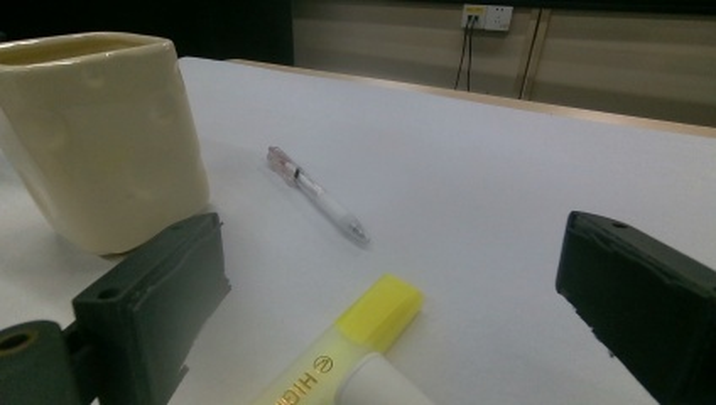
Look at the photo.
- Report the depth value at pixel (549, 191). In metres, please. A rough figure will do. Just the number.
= 0.27
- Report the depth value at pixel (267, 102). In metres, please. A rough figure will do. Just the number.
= 0.44
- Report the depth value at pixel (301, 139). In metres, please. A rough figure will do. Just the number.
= 0.35
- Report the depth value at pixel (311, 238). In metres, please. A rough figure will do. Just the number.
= 0.22
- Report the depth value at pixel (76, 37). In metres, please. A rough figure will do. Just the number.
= 0.22
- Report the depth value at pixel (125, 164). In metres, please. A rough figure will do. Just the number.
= 0.19
